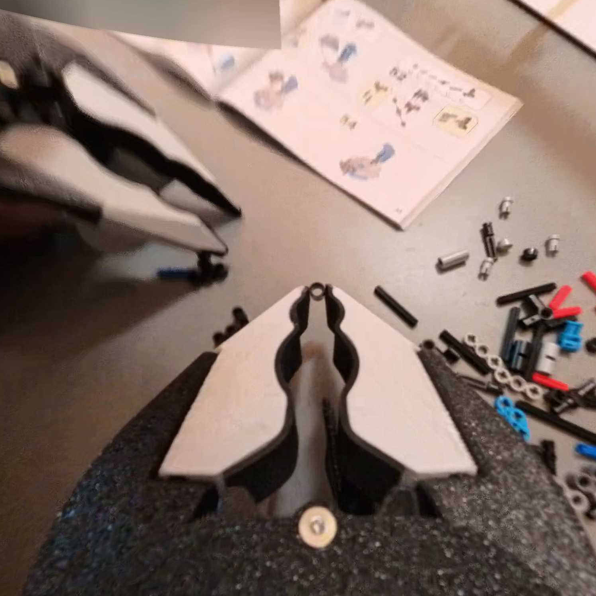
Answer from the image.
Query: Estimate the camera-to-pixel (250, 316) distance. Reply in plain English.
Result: I'd estimate 19.5 centimeters.
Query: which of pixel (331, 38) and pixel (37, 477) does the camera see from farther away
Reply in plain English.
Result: The farther one is pixel (331, 38).
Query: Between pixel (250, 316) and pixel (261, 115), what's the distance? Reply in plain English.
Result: approx 14.6 centimeters
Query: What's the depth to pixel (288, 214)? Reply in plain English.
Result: Approximately 21.8 centimeters.
